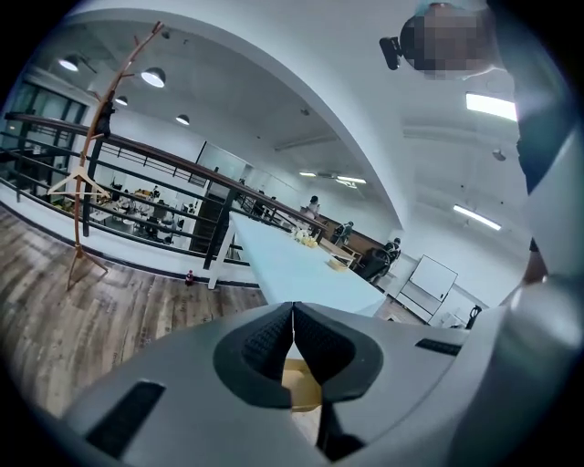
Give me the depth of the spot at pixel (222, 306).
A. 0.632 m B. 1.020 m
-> B
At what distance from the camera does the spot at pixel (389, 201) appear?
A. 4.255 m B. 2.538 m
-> B
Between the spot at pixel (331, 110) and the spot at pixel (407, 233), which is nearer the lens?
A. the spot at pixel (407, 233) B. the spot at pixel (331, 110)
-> B
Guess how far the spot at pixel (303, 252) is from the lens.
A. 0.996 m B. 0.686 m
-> A
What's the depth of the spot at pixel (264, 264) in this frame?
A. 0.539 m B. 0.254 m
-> A
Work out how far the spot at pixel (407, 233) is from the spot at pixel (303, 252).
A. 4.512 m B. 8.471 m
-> A
